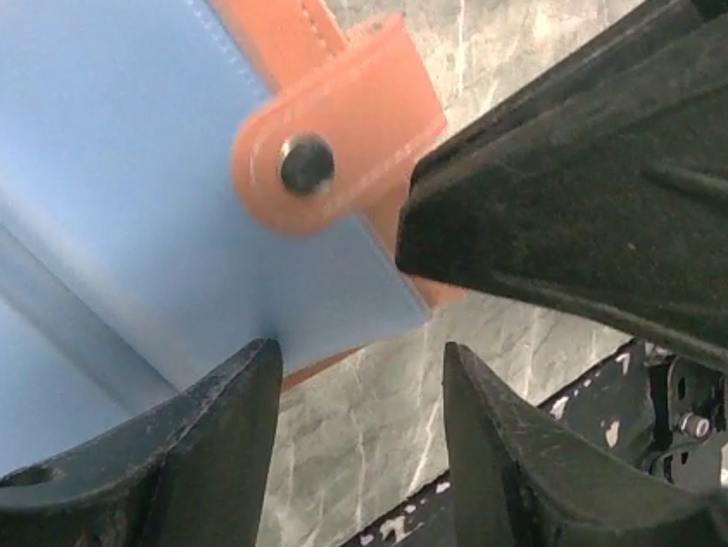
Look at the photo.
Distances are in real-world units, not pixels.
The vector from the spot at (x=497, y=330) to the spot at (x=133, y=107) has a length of 14.6 cm.
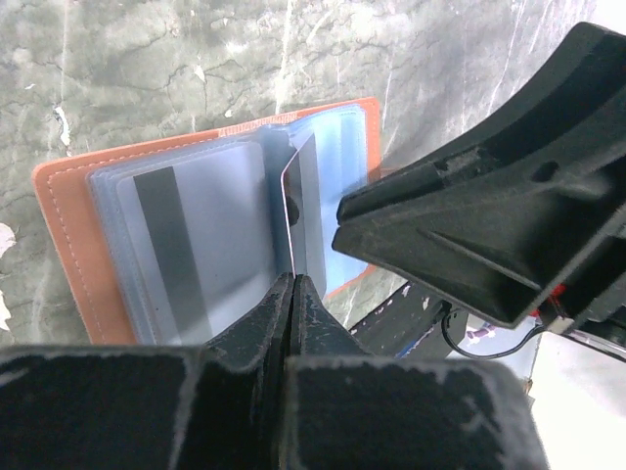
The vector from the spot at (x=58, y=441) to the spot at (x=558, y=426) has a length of 123.1 cm.
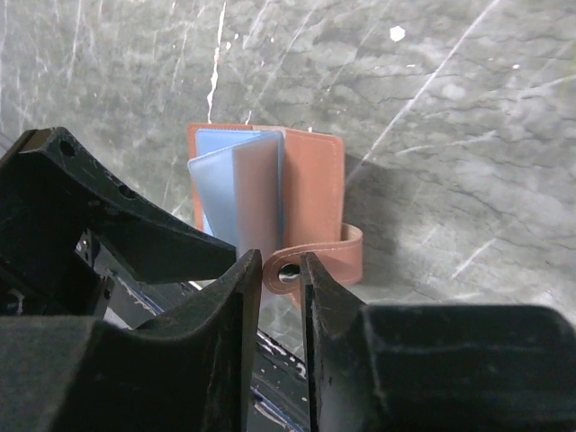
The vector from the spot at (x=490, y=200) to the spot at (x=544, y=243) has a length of 3.0 cm.
